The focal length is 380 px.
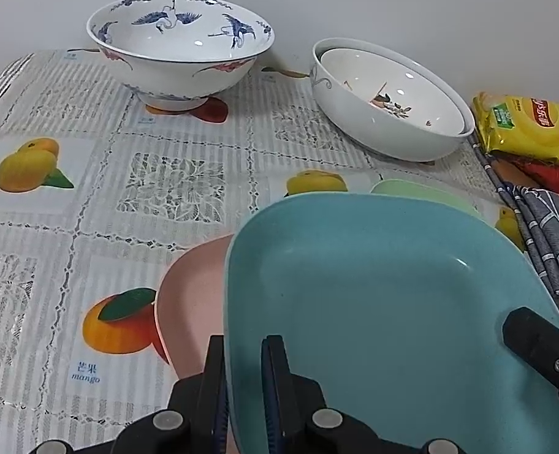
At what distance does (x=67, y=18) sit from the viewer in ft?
1.20

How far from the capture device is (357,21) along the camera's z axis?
0.43 meters

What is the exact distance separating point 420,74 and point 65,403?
505 millimetres

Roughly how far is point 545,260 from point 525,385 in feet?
0.94

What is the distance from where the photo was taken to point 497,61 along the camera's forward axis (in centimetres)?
46.8

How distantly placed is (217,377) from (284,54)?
44.7 cm

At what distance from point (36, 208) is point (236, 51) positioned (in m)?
0.26

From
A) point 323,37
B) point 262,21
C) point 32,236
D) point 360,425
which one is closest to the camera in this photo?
point 360,425

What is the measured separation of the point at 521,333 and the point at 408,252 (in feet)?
0.22

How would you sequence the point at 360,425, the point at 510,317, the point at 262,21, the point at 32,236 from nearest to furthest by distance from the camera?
the point at 360,425 < the point at 510,317 < the point at 32,236 < the point at 262,21

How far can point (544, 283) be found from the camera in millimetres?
338

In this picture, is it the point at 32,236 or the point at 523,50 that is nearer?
the point at 32,236

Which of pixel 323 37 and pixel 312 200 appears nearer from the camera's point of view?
pixel 312 200

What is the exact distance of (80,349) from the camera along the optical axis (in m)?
0.19

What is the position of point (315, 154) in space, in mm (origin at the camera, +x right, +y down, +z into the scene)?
(35, -70, 360)

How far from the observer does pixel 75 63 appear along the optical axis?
0.37 meters

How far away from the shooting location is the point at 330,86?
33.7 centimetres

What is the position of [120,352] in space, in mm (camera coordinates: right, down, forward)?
(-92, 73, 198)

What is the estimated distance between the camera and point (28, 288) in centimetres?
20.2

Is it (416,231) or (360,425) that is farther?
(416,231)

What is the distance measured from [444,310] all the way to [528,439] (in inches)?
2.89

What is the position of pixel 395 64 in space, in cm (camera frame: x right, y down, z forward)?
(15.3, -21.1, 44.4)

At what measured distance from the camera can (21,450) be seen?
14.3cm
